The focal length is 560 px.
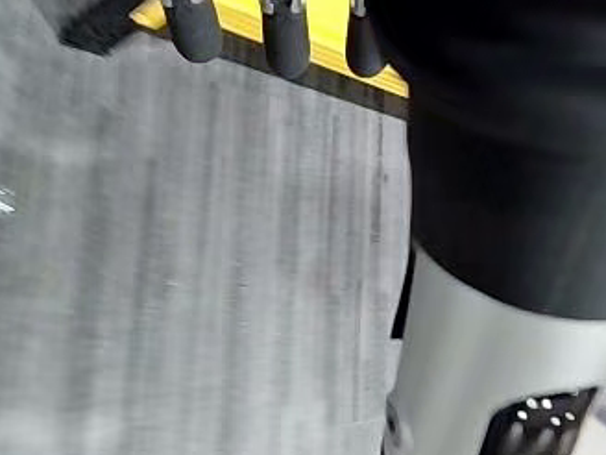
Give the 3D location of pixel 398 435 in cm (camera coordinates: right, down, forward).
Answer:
(1.5, 3.3, 9.0)

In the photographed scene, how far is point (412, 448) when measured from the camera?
8.6 cm

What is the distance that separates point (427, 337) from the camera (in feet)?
0.250

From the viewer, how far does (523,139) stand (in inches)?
2.10

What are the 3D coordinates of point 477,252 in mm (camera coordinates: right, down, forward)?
(20, 3, 64)

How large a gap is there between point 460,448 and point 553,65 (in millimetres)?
55

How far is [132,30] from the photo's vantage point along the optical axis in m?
0.561

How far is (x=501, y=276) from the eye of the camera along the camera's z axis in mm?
63

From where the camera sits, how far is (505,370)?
70 mm

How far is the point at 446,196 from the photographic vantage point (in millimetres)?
64

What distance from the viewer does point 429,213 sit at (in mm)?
68

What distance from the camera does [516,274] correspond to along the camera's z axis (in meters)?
0.062

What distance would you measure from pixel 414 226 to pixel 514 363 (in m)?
0.021

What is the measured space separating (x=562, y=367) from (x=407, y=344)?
2.3 centimetres

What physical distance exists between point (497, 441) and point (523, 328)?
0.066 feet

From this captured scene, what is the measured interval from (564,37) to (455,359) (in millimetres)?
43

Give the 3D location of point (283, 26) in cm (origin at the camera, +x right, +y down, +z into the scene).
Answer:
(-0.6, -6.0, 16.5)
